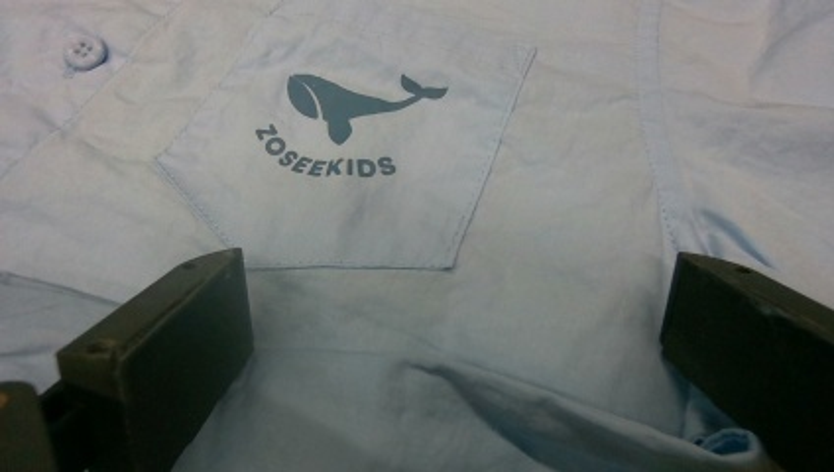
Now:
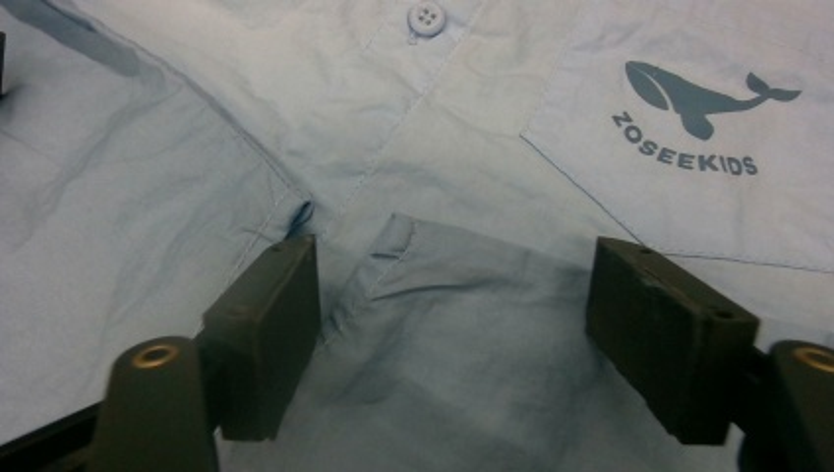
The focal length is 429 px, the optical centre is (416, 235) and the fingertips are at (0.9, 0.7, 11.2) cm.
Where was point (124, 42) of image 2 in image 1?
out of view
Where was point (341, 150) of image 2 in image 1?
out of view
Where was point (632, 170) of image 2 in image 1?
[258, 183]
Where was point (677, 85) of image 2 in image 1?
[333, 93]
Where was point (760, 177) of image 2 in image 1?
[397, 177]
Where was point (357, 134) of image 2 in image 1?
out of view
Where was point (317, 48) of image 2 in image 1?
out of view
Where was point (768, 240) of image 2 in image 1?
[380, 242]
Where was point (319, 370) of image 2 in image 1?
out of view
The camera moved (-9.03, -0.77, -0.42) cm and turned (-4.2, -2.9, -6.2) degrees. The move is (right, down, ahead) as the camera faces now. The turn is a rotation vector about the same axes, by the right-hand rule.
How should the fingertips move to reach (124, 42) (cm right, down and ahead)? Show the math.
Same point in image 1: out of view, so can't triangulate
Depth ~ 13.2 cm
Right of the camera = (x - centre x) * depth / focal length = (124 - 416) * 13.2 / 429 = -9.0 cm
Down from the camera = (y - centre y) * depth / focal length = (42 - 235) * 13.2 / 429 = -5.9 cm
From the fingertips = (right, down, depth) - fingertips = (-9.0, -5.9, 13.2) - (0.9, 0.7, 11.2) = (-9.9, -6.6, 2.0) cm
Between the fingers? no
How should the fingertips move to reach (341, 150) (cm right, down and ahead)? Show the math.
Same point in image 1: out of view, so can't triangulate
Depth ~ 11.7 cm
Right of the camera = (x - centre x) * depth / focal length = (341 - 416) * 11.7 / 429 = -2.0 cm
Down from the camera = (y - centre y) * depth / focal length = (150 - 235) * 11.7 / 429 = -2.3 cm
From the fingertips = (right, down, depth) - fingertips = (-2.0, -2.3, 11.7) - (0.9, 0.7, 11.2) = (-2.9, -3.0, 0.5) cm
Between the fingers? no
